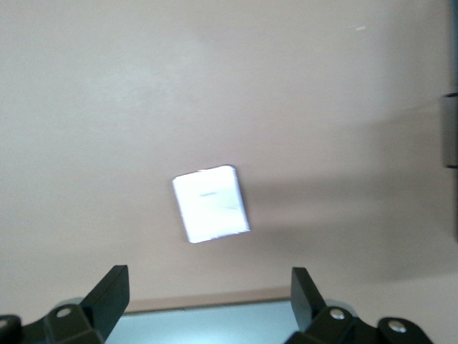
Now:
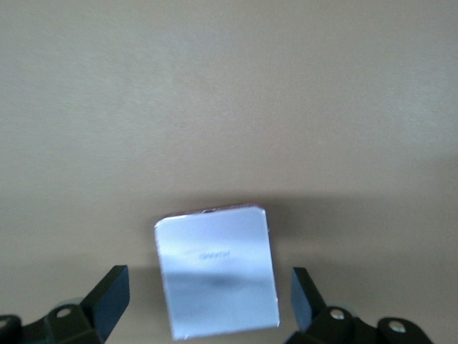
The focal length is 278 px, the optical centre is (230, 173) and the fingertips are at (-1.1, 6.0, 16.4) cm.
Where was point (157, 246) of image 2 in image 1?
[175, 192]
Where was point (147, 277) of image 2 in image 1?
[171, 212]
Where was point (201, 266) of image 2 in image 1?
[201, 202]
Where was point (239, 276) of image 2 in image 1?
[222, 205]
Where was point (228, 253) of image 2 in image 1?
[215, 193]
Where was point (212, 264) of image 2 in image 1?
[206, 199]
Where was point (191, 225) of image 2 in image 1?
[192, 179]
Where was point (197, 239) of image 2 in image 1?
[197, 187]
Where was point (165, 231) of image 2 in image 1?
[178, 183]
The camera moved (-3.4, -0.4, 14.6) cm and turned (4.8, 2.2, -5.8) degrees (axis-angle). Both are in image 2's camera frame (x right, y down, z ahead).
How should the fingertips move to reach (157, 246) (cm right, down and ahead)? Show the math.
In image 1: (175, 192)
Lens distortion: small
Without the rotation = (175, 192) rotated by (-4.8, -2.2, 5.8) degrees = (160, 209)
Disparity in y = 209 - 246 = -37 px
Pixels from centre = 209 - 173 = 36 px
Depth = (focal length * move down - pixels from centre * move ahead) / disparity = (278 * (-0.4) - 36 * 14.6) / (-37) = (-111.2 - 525.6) / (-37) = -636.8 / (-37) = 17.2 cm
Right of the camera = (x - centre x) * depth / focal length = (157 - 230) * 17.2 / 278 = -4.5 cm
Down from the camera = (y - centre y) * depth / focal length = (246 - 173) * 17.2 / 278 = 4.5 cm
From the fingertips = (right, down, depth) - fingertips = (-4.5, 4.5, 17.2) - (-1.1, 6.0, 16.4) = (-3.4, -1.5, 0.8) cm
Between the fingers? maybe
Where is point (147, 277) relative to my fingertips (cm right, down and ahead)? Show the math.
In image 1: (171, 212)
Lens distortion: small
Without the rotation = (171, 212) rotated by (-4.8, -2.2, 5.8) degrees = (154, 230)
Disparity in y = 230 - 277 = -47 px
Pixels from centre = 230 - 173 = 57 px
Depth = (focal length * move down - pixels from centre * move ahead) / disparity = (278 * (-0.4) - 57 * 14.6) / (-47) = (-111.2 - 832.2) / (-47) = -943.4 / (-47) = 20.1 cm
Right of the camera = (x - centre x) * depth / focal length = (147 - 230) * 20.1 / 278 = -6.0 cm
Down from the camera = (y - centre y) * depth / focal length = (277 - 173) * 20.1 / 278 = 7.5 cm
From the fingertips = (right, down, depth) - fingertips = (-6.0, 7.5, 20.1) - (-1.1, 6.0, 16.4) = (-4.9, 1.5, 3.7) cm
Between the fingers? no
